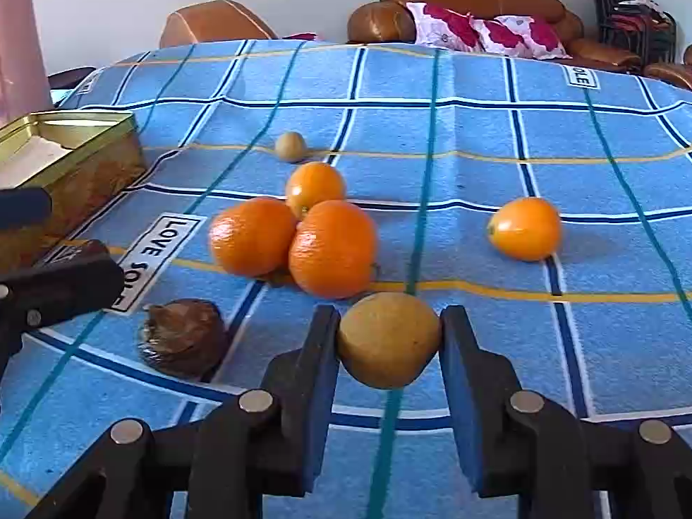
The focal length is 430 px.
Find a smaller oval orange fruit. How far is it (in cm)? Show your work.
Pixel: (523, 228)
Endpoints: (524, 198), (524, 260)
Size in the image = 260 - 198 = 62 px
True size ≈ 3.4 cm
Distance from the camera = focal length × true size / size in the image = 430 × 3.4 / 62 = 23.6 cm
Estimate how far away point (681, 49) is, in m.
3.136
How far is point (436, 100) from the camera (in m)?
0.401
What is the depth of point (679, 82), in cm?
251.8
